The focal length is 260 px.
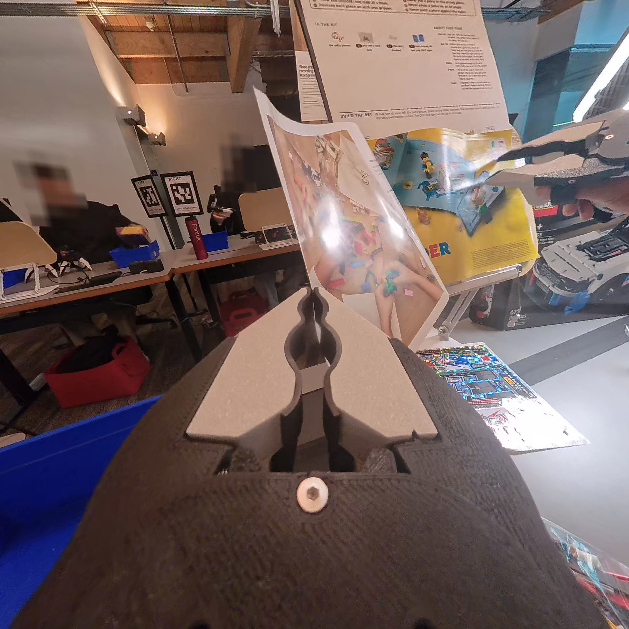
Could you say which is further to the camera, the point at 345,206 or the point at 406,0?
the point at 406,0

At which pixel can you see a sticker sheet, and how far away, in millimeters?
[486, 391], 387 millimeters

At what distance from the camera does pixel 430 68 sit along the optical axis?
35.9 centimetres

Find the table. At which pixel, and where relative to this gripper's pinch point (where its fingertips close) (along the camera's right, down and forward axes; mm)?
(578, 391), offset (374, 124, 221)

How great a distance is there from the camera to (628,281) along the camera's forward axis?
19.31 inches

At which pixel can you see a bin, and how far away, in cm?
(51, 493), 29.9 cm

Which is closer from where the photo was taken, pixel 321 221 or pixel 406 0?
pixel 321 221

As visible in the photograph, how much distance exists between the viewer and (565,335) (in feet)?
1.610

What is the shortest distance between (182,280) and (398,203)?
4071 mm

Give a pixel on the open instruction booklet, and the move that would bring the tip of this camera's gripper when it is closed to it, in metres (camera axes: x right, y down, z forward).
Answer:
[476,211], offset (0.220, -0.126, 0.205)

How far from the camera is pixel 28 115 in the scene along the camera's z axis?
9.752 feet

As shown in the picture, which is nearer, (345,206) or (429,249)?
(345,206)

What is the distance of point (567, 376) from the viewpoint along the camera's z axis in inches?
15.75

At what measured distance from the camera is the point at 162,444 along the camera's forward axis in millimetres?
62

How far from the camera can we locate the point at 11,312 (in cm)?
120.9

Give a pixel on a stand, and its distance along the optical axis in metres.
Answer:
(476,282), 0.354 metres

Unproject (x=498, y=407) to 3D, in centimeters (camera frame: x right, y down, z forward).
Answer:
(25.1, 12.7, 36.1)

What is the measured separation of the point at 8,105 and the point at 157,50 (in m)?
2.608

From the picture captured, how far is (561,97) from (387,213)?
267.33 inches

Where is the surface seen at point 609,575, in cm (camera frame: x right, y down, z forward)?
(23.5, 20.8, 21.1)

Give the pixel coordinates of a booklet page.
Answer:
(343, 218)

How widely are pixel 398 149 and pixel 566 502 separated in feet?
1.364

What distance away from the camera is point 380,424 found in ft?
0.220
